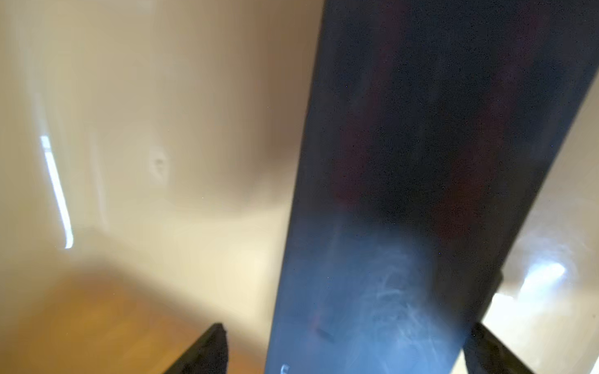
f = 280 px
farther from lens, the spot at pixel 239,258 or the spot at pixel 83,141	The spot at pixel 83,141.
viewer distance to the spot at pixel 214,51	0.125 m.
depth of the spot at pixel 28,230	0.212 m.
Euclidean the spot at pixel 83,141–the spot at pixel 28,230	0.077 m.
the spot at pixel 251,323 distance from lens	0.166 m.
